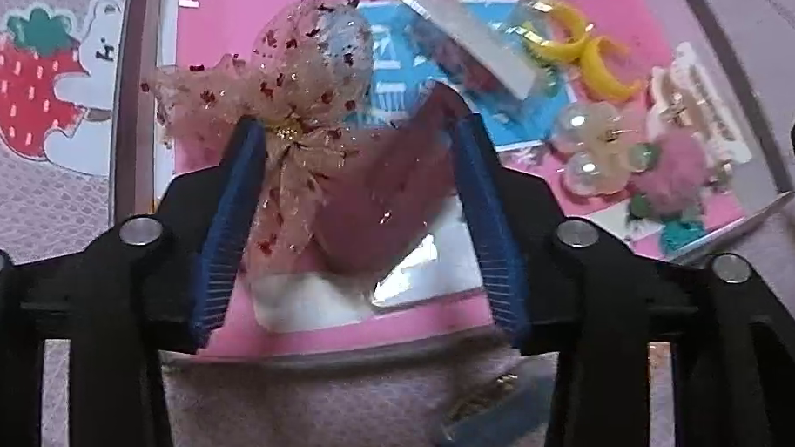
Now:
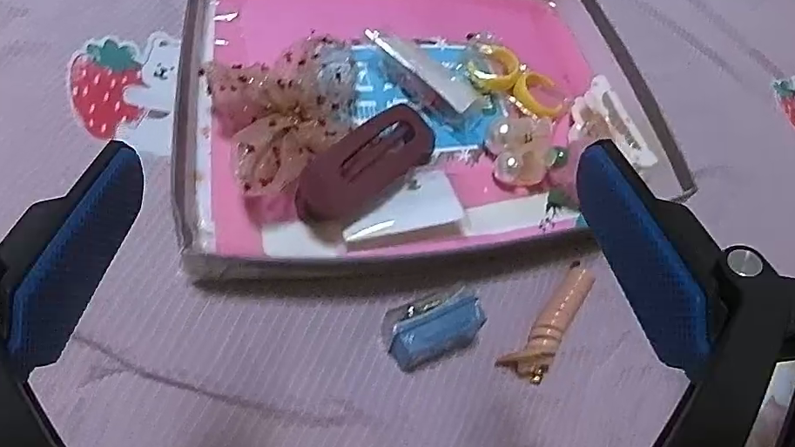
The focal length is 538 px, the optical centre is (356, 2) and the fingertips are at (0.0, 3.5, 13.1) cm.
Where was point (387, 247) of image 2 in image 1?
[435, 309]
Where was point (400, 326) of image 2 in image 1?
[457, 427]
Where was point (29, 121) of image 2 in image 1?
out of view
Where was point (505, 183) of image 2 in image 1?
[579, 194]
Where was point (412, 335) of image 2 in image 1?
[474, 439]
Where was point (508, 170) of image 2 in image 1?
[584, 178]
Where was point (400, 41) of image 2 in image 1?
out of view
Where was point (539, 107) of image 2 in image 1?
[615, 85]
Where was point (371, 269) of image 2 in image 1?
[417, 348]
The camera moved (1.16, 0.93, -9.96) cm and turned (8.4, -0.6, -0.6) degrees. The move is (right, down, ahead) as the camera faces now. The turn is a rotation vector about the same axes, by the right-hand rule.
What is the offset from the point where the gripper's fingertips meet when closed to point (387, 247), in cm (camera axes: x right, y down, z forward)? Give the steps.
Same point in image 1: (435, 309)
Lens distortion: significant, but it mostly cancels in the depth
With the camera's turn undone = (435, 309) rotated by (-8.4, 0.6, 0.6) degrees = (445, 426)
Disparity in y = 426 − 247 = 179 px
Pixels from centre = 426 − 2 = 424 px
Depth = (focal length × move down − pixels from centre × move ahead) ÷ disparity = (538 × 0.93 − 424 × (-9.96)) ÷ 179 = (500.34 − (-4223.04)) ÷ 179 = 4723.38 ÷ 179 = 26.4 cm
Right of the camera ≈ 1.6 cm
Down from the camera ≈ 13.0 cm
Offset = (right, down, depth) − fingertips = (1.6, 13.0, 26.4) − (0.0, 3.5, 13.1) = (1.6, 9.5, 13.3) cm
Between the fingers? no
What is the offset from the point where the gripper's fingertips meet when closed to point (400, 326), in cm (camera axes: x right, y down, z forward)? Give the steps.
Same point in image 1: (457, 427)
Lens distortion: too large to triangulate
Depth by eye ≈ 20.7 cm
Right of the camera ≈ 2.0 cm
Down from the camera ≈ 14.4 cm
Offset = (right, down, depth) − fingertips = (2.0, 14.4, 20.7) − (0.0, 3.5, 13.1) = (2.0, 10.9, 7.6) cm
Between the fingers? no
